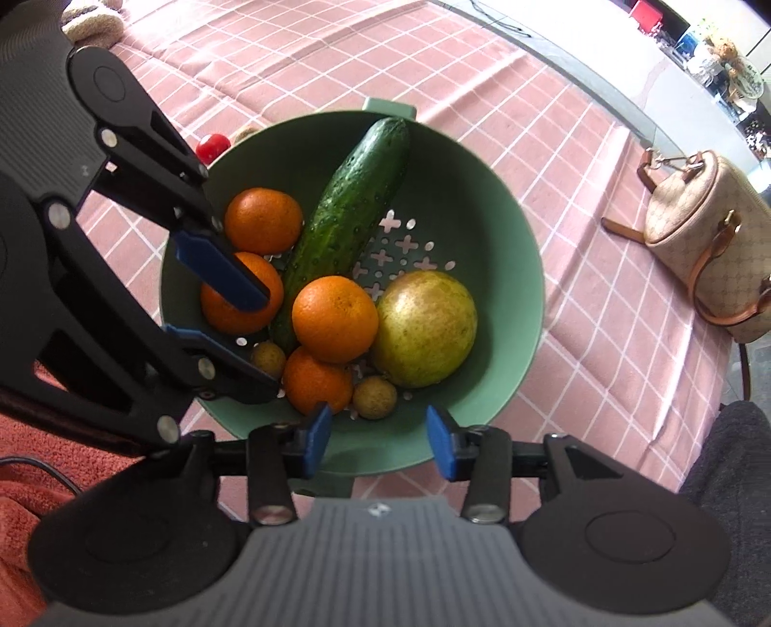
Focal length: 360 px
The estimated width of the yellow-green fruit @ x=427, y=332 is 2 inches.
Of the green colander @ x=453, y=218 and the yellow-green fruit @ x=427, y=332, the one farther from the camera is the green colander.
